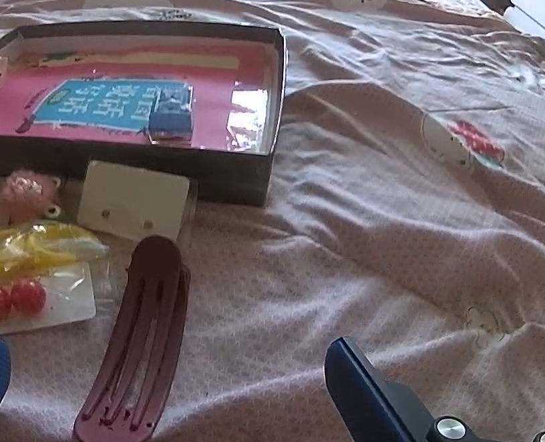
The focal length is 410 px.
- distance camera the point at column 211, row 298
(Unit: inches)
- The depth is 7.7 in.
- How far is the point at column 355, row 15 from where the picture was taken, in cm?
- About 56.8 cm.
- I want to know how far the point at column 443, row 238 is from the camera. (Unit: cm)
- Depth: 21.9 cm.
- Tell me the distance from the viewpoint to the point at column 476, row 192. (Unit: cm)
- 29.8 cm.
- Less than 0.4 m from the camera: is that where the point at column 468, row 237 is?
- Yes
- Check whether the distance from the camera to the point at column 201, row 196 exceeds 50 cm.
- No
